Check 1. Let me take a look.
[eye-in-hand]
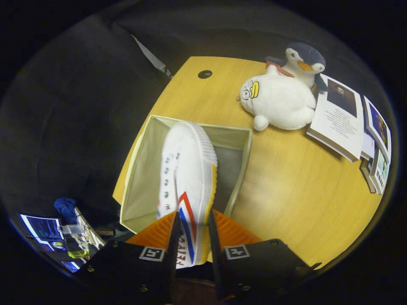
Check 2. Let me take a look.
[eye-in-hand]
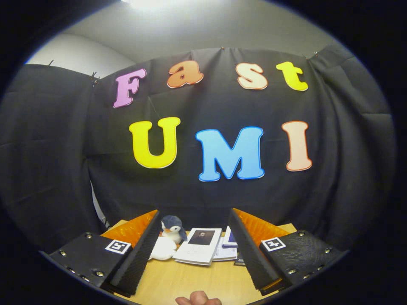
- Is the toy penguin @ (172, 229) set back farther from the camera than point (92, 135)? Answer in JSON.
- {"estimate": false}
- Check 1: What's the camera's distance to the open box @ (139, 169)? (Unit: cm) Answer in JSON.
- {"estimate_cm": 24.1}
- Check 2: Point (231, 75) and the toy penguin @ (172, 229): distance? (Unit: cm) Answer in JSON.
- {"estimate_cm": 92.8}
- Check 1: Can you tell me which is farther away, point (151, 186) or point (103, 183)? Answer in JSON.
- {"estimate": "point (103, 183)"}
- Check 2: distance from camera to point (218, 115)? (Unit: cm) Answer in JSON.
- {"estimate_cm": 65.6}
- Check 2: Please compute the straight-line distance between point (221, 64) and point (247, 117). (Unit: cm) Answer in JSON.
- {"estimate_cm": 42.2}
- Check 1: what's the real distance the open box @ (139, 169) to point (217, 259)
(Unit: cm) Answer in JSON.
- {"estimate_cm": 22.6}
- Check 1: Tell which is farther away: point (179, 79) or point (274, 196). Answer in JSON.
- {"estimate": "point (179, 79)"}
